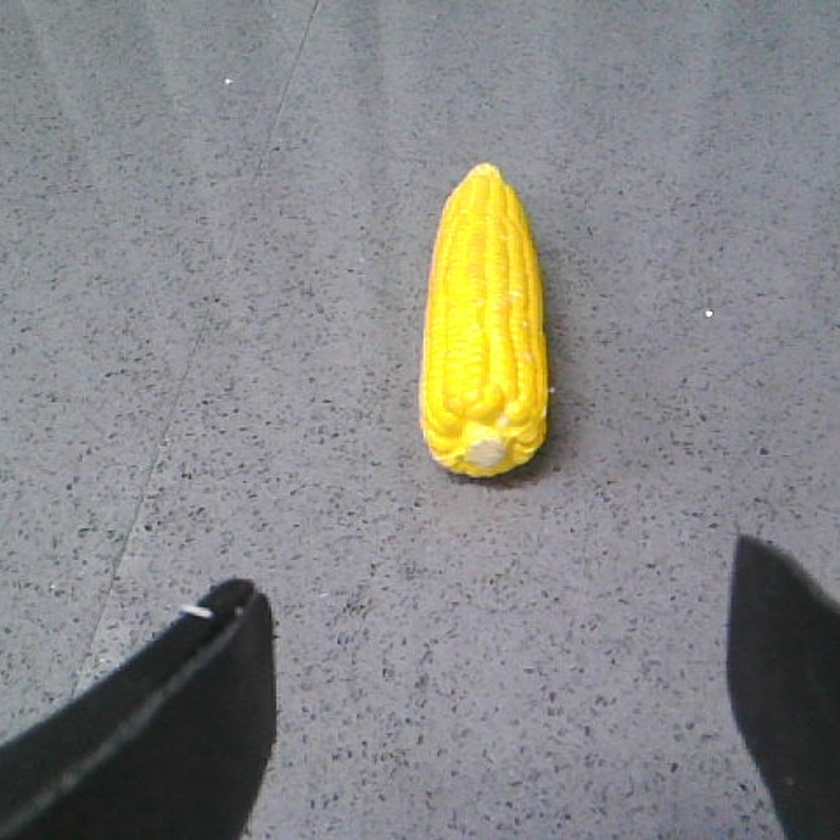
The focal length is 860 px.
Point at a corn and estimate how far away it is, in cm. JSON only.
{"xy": [485, 389], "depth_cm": 29.5}
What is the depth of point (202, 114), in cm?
48.8
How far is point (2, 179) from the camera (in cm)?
44.5
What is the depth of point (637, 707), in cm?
27.1
